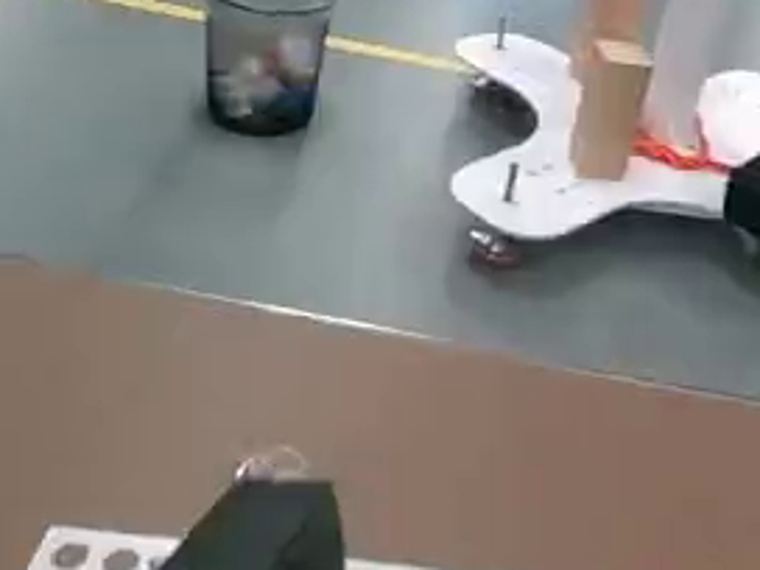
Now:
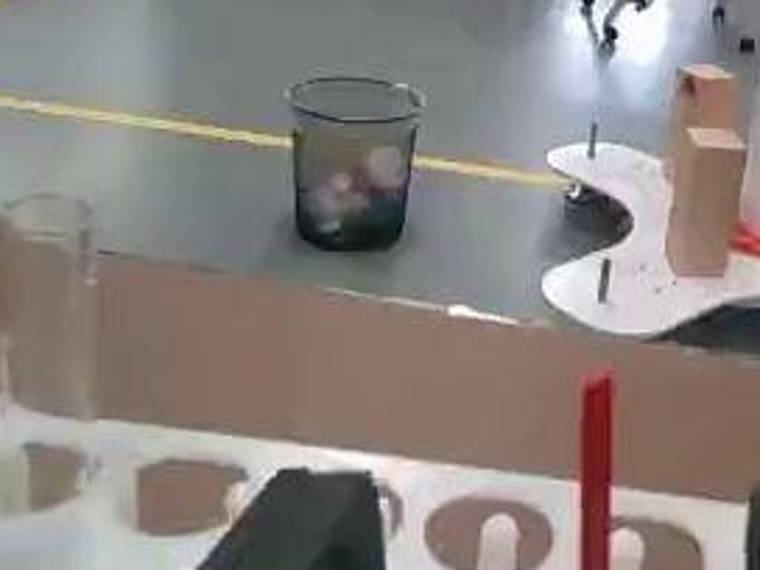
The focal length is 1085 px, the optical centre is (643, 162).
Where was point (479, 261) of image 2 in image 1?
[386, 146]
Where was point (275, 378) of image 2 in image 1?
[302, 413]
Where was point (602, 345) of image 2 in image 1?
[554, 377]
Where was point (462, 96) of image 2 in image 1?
out of view
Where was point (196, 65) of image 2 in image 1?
out of view
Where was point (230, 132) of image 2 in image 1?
out of view
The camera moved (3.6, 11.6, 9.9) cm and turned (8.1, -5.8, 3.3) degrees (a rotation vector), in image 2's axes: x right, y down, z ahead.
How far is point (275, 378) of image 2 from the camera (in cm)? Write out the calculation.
Same point in image 1: (302, 413)
Lens distortion: small
With the camera's turn undone = (302, 413) rotated by (-8.1, 5.8, -3.3) degrees = (427, 589)
Parallax in y = 589 − 378 = 211 px
Pixels from centre = 589 − 162 = 427 px
Depth = (focal length × move down − pixels from centre × move ahead) ÷ parallax = (1085 × 11.6 − 427 × 9.9) ÷ 211 = (12586 − 4227.3) ÷ 211 = 8358.7 ÷ 211 = 39.6 cm
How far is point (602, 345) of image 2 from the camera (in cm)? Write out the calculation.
Same point in image 1: (554, 377)
Lens distortion: small
With the camera's turn undone = (554, 377) rotated by (-8.1, 5.8, -3.3) degrees = (680, 543)
Parallax in y = 543 − 345 = 198 px
Pixels from centre = 543 − 162 = 381 px
Depth = (focal length × move down − pixels from centre × move ahead) ÷ parallax = (1085 × 11.6 − 381 × 9.9) ÷ 198 = (12586 − 3771.9) ÷ 198 = 8814.1 ÷ 198 = 44.5 cm
